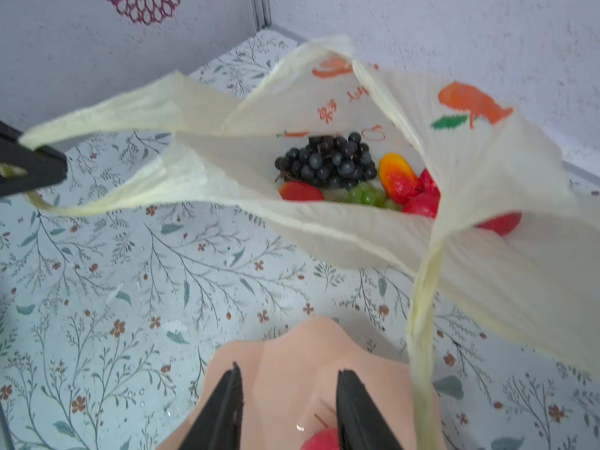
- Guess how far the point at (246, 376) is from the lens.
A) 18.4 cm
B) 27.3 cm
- B
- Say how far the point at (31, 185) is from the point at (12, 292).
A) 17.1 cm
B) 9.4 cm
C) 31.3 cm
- C
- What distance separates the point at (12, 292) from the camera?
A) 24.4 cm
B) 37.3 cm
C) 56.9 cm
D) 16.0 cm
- B
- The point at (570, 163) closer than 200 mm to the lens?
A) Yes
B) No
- B
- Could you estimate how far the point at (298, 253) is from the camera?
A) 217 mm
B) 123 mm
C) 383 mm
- C
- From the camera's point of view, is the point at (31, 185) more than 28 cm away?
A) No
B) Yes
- A
